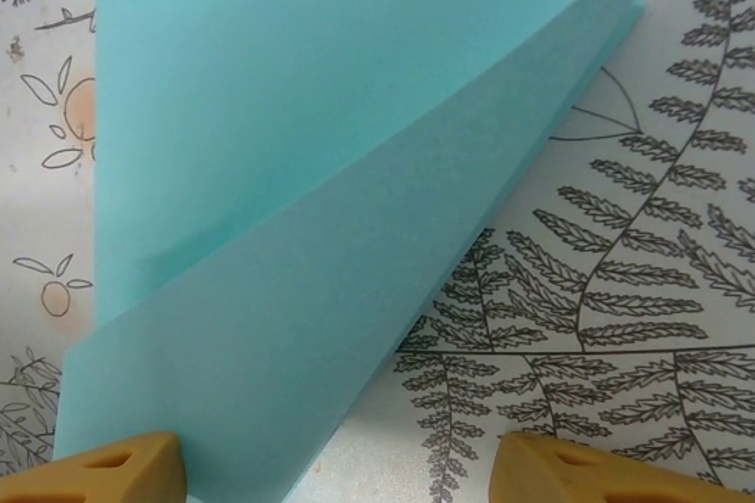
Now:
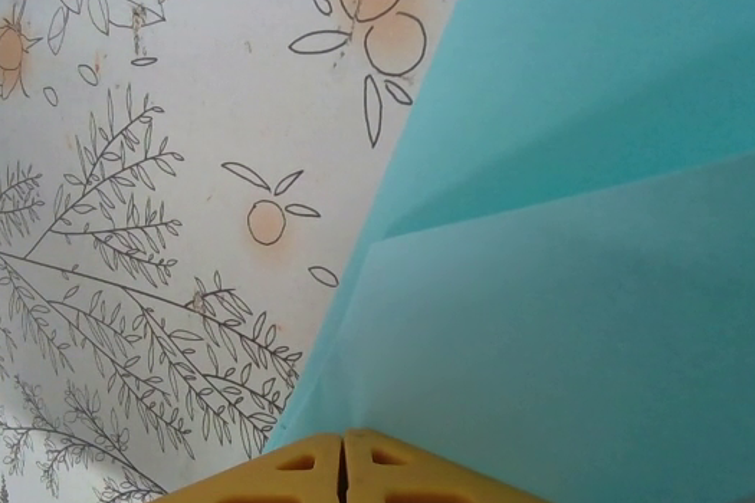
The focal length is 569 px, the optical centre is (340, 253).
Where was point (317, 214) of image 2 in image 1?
[90, 284]
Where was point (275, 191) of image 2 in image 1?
[57, 273]
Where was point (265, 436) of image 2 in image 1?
hidden
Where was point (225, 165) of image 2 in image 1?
[15, 261]
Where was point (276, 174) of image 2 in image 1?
[55, 260]
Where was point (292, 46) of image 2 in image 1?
[44, 164]
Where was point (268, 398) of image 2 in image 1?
hidden
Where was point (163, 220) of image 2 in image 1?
out of view
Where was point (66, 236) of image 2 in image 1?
out of view
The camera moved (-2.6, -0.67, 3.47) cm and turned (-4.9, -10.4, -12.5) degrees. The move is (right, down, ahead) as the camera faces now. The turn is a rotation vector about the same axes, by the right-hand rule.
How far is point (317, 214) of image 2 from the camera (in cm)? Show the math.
Match in image 1: (90, 284)
Lens distortion: small
Corrected for the turn = (90, 284) rotated by (4.9, 10.4, 12.5) degrees = (209, 194)
Parallax in x = 209 − 317 = -108 px
Pixels from centre = 209 − 340 = -131 px
Depth = (focal length × move right − pixels from centre × move ahead) / parallax = (569 × (-2.6) − (-131) × 3.47) / (-108) = (-1479.4 − (-454.57)) / (-108) = -1024.83 / (-108) = 9.5 cm
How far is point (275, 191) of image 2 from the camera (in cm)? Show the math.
Match in image 1: (57, 273)
Lens distortion: small
Corrected for the turn = (57, 273) rotated by (4.9, 10.4, 12.5) degrees = (182, 178)
Parallax in x = 182 − 275 = -93 px
Pixels from centre = 182 − 340 = -158 px
Depth = (focal length × move right − pixels from centre × move ahead) / parallax = (569 × (-2.6) − (-158) × 3.47) / (-93) = (-1479.4 − (-548.26)) / (-93) = -931.14 / (-93) = 10.0 cm
